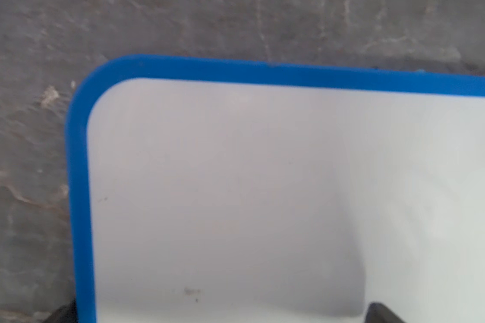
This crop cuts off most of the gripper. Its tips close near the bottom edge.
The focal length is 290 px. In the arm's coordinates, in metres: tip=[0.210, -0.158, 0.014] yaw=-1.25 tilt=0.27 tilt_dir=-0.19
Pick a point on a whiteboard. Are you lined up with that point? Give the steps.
Whiteboard: at (270, 203)
Going straight down, the gripper lands at: (214, 312)
Offset right in the image ≈ 0.017 m
Offset up in the image ≈ 0.036 m
Image right, in the arm's axes = (cos(yaw), sin(yaw)) = (cos(-1.25), sin(-1.25)) = (0.315, -0.949)
Image up, in the arm's axes = (-sin(yaw), cos(yaw)) = (0.949, 0.315)
Move = offset right × image right + offset up × image up = 0.017 × (0.315, -0.949) + 0.036 × (0.949, 0.315) = (0.040, -0.005) m
Goal = tip + move = (0.210, -0.158) + (0.040, -0.005) = (0.250, -0.163) m
Distance to move = √(0.040² + (-0.005)²) = 0.040 m
Lined up (within 0.02 m)? 0.040 ≥ 0.02, so no
